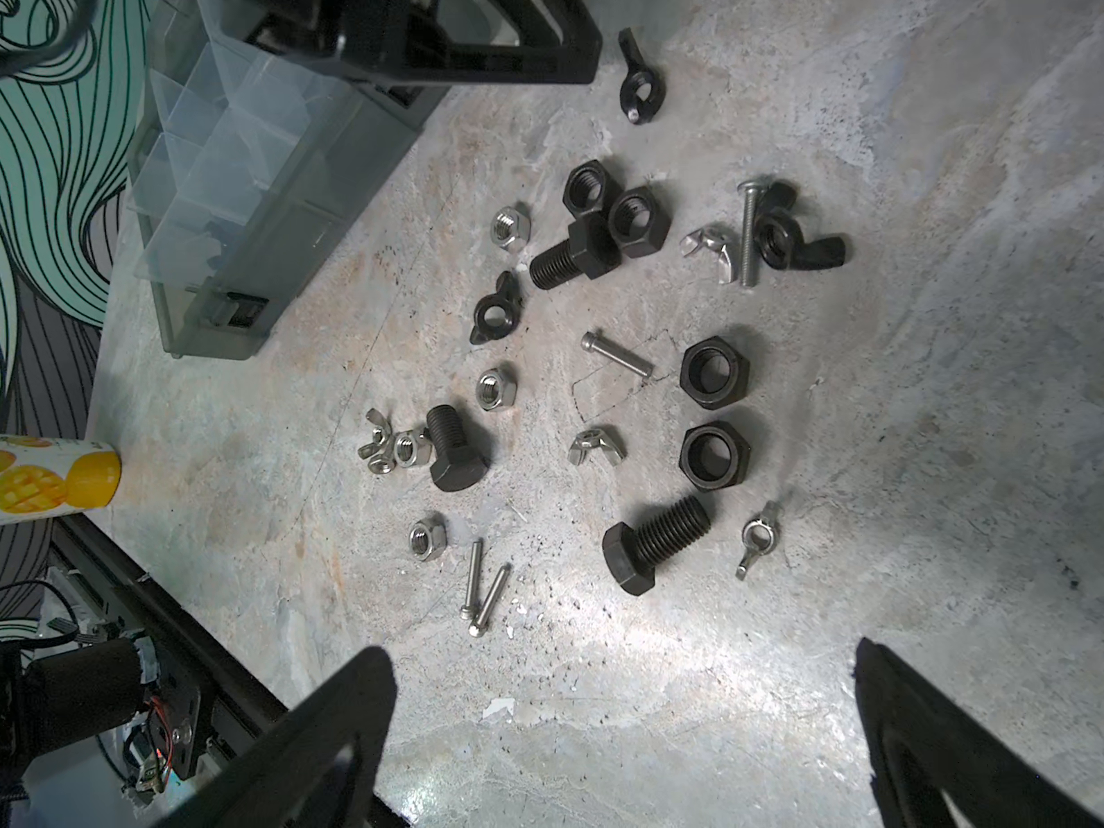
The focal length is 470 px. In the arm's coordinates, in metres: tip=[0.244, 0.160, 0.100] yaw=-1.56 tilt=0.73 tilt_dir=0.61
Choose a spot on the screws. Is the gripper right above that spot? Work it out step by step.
Screws: at (654, 548)
Going straight down, the gripper lands at: (727, 577)
Error right in the picture ≈ -0.024 m
Error up in the picture ≈ 0.010 m
Picture right, in the arm's axes = (cos(yaw), sin(yaw)) = (cos(-1.56), sin(-1.56)) = (0.011, -1.000)
Picture up, in the arm's axes = (-sin(yaw), cos(yaw)) = (1.000, 0.011)
Move = error right × picture right + error up × picture up = -0.024 × (0.011, -1.000) + 0.010 × (1.000, 0.011) = (0.010, 0.024) m
Target = tip + move = (0.244, 0.160) + (0.010, 0.024) = (0.254, 0.184) m
Distance to move = √(0.010² + 0.024²) = 0.026 m
Lined up (within 0.02 m)? 0.026 ≥ 0.02, so no
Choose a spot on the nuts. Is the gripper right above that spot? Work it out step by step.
Nuts: at (713, 372)
Going straight down, the gripper lands at: (727, 577)
Error right in the picture ≈ -0.002 m
Error up in the picture ≈ 0.075 m
Picture right, in the arm's axes = (cos(yaw), sin(yaw)) = (cos(-1.56), sin(-1.56)) = (0.011, -1.000)
Picture up, in the arm's axes = (-sin(yaw), cos(yaw)) = (1.000, 0.011)
Move = error right × picture right + error up × picture up = -0.002 × (0.011, -1.000) + 0.075 × (1.000, 0.011) = (0.075, 0.003) m
Target = tip + move = (0.244, 0.160) + (0.075, 0.003) = (0.319, 0.163) m
Distance to move = √(0.075² + 0.003²) = 0.075 m
Lined up (within 0.02 m)? 0.075 ≥ 0.02, so no
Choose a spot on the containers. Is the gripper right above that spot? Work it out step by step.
Containers: at (224, 184)
Going straight down, the gripper lands at: (727, 577)
Error right in the picture ≈ -0.314 m
Error up in the picture ≈ 0.211 m
Picture right, in the arm's axes = (cos(yaw), sin(yaw)) = (cos(-1.56), sin(-1.56)) = (0.011, -1.000)
Picture up, in the arm's axes = (-sin(yaw), cos(yaw)) = (1.000, 0.011)
Move = error right × picture right + error up × picture up = -0.314 × (0.011, -1.000) + 0.211 × (1.000, 0.011) = (0.208, 0.316) m
Target = tip + move = (0.244, 0.160) + (0.208, 0.316) = (0.452, 0.476) m
Distance to move = √(0.208² + 0.316²) = 0.378 m
Lined up (within 0.02 m)? 0.378 ≥ 0.02, so no
